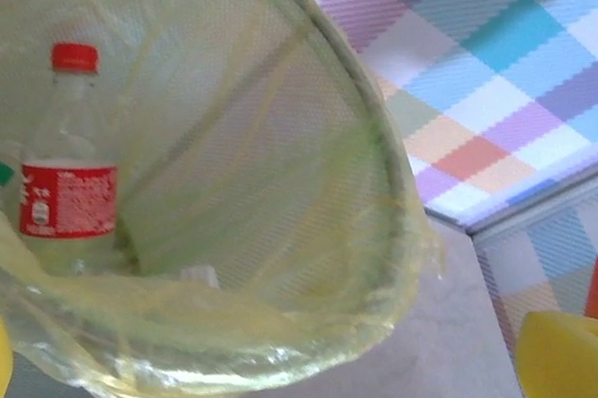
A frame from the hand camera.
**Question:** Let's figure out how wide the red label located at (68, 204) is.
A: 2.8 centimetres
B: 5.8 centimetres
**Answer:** B

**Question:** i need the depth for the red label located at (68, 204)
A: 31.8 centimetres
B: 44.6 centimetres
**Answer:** A

